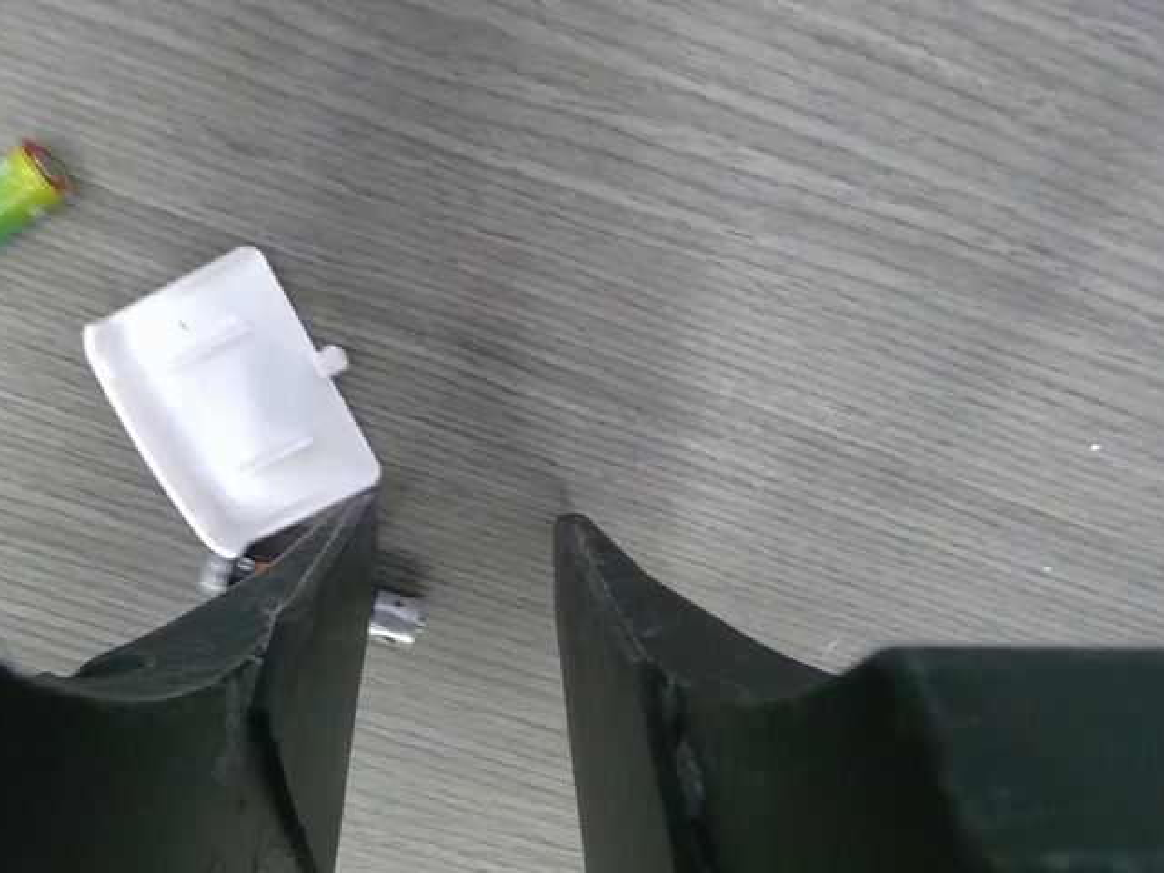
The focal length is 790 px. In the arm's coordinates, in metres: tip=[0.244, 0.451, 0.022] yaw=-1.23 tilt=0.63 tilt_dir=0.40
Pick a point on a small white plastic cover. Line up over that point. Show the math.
Small white plastic cover: pixel (213, 371)
Going straight down, the gripper lands at: (462, 519)
Gap right in the picture ≈ -0.045 m
Gap up in the picture ≈ 0.029 m
Picture right, in the arm's axes = (cos(yaw), sin(yaw)) = (cos(-1.23), sin(-1.23)) = (0.334, -0.942)
Picture up, in the arm's axes = (-sin(yaw), cos(yaw)) = (0.942, 0.334)
Move = gap right × picture right + gap up × picture up = -0.045 × (0.334, -0.942) + 0.029 × (0.942, 0.334) = (0.012, 0.052) m
New position = tip + move = (0.244, 0.451) + (0.012, 0.052) = (0.256, 0.503) m
Length of the move = √(0.012² + 0.052²) = 0.053 m
Lined up before moving (within 0.02 m)? 0.053 ≥ 0.02, so no
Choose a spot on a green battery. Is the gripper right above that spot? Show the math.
Green battery: pixel (20, 186)
Going straight down, the gripper lands at: (462, 519)
Gap right in the picture ≈ -0.071 m
Gap up in the picture ≈ 0.061 m
Picture right, in the arm's axes = (cos(yaw), sin(yaw)) = (cos(-1.23), sin(-1.23)) = (0.334, -0.942)
Picture up, in the arm's axes = (-sin(yaw), cos(yaw)) = (0.942, 0.334)
Move = gap right × picture right + gap up × picture up = -0.071 × (0.334, -0.942) + 0.061 × (0.942, 0.334) = (0.034, 0.087) m
New position = tip + move = (0.244, 0.451) + (0.034, 0.087) = (0.278, 0.538) m
Length of the move = √(0.034² + 0.087²) = 0.093 m
Lined up (within 0.02 m)? 0.093 ≥ 0.02, so no
